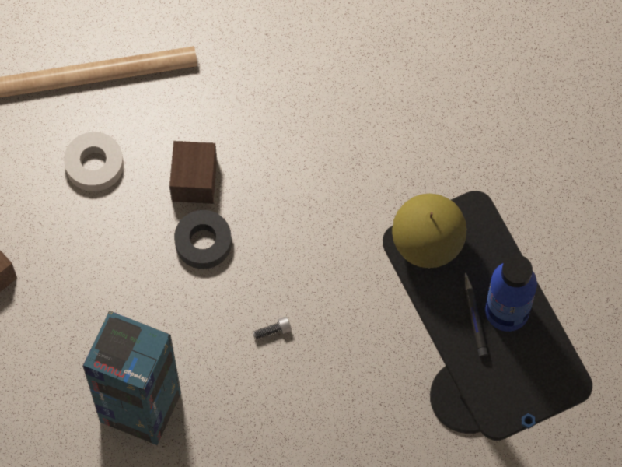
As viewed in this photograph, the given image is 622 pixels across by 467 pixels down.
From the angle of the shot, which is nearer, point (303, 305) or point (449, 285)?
point (449, 285)

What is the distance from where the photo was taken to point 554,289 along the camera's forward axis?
2.52 metres

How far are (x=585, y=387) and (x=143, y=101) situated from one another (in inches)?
28.74

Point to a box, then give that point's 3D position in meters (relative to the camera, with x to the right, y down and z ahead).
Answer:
[133,377], at (-0.189, 0.153, 2.267)

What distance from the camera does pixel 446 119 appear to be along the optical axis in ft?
8.54

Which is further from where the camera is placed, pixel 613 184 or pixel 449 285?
pixel 613 184

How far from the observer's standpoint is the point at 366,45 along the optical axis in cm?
264.4

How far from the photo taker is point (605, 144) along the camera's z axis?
259.1 cm

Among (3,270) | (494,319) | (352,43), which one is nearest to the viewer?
(494,319)

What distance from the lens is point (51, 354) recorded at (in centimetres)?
248.8

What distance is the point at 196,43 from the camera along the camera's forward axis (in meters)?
2.65

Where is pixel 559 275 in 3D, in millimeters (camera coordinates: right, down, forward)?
(295, 49, 2526)

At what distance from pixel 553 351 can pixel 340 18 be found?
0.65m

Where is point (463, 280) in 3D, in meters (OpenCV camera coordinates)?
(0.158, 0.049, 2.219)

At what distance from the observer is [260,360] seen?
248.5 cm

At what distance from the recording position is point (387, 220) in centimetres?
255.3

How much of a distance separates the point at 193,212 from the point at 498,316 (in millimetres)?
508

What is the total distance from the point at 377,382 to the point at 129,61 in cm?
50.4
